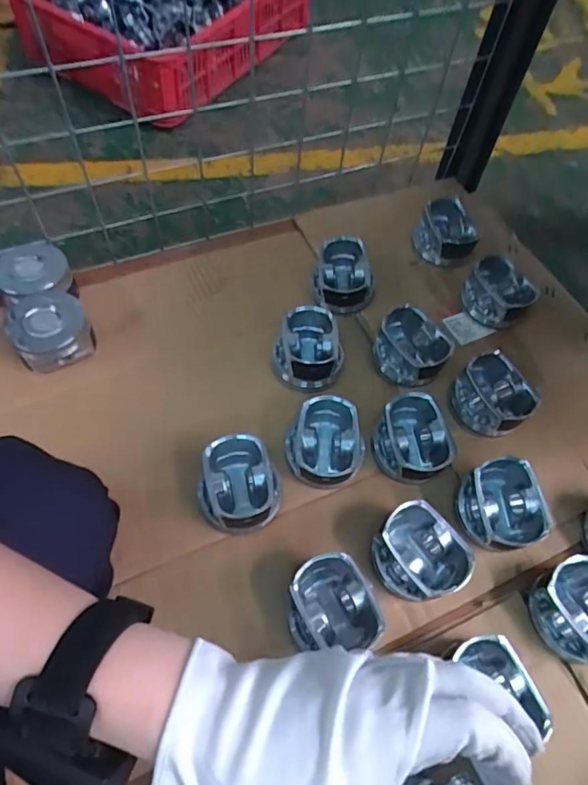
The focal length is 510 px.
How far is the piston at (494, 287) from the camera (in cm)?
59.8
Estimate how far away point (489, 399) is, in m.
0.493
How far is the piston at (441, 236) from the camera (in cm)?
64.4
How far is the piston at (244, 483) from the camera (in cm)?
45.8
